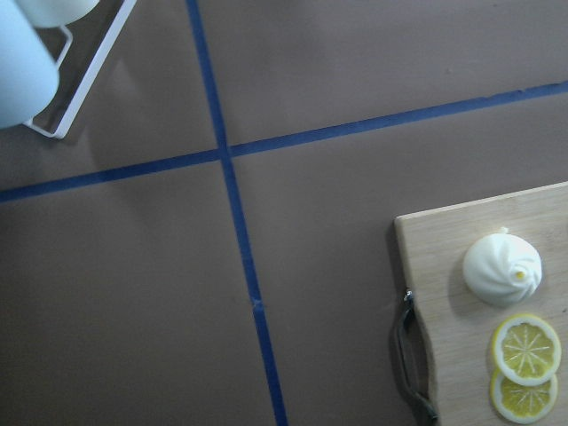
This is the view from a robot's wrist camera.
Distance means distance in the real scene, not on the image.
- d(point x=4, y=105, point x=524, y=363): 429 millimeters
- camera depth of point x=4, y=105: 250 millimeters
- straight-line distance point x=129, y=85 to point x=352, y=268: 250 millimeters
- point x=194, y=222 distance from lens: 358 millimeters
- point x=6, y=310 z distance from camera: 354 millimeters
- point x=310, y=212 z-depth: 361 millimeters
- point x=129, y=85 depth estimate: 354 millimeters
